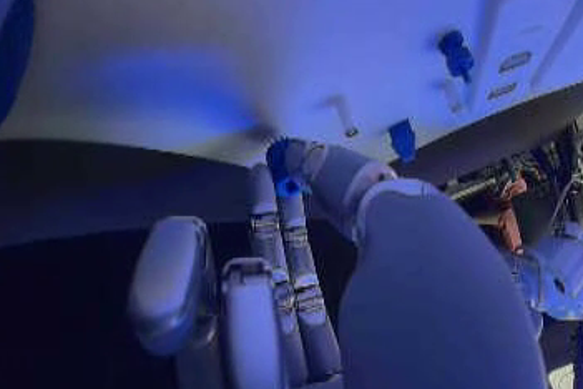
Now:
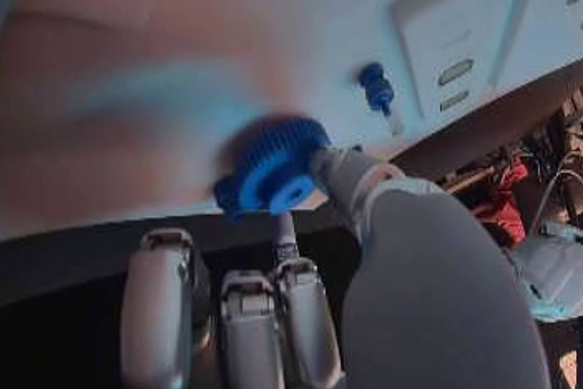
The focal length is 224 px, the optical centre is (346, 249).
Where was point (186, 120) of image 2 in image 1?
[276, 18]
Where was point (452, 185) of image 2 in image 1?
[454, 192]
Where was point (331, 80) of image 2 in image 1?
[421, 34]
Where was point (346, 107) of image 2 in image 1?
[418, 70]
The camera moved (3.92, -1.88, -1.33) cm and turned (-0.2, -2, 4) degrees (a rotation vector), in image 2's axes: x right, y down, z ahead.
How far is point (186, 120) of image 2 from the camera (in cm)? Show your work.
Match in image 1: (276, 18)
Lens distortion: too large to triangulate
Depth ≈ 7.2 cm
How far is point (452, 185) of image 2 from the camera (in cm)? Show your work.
Match in image 1: (454, 192)
Lens distortion: too large to triangulate
Depth ≈ 143.3 cm
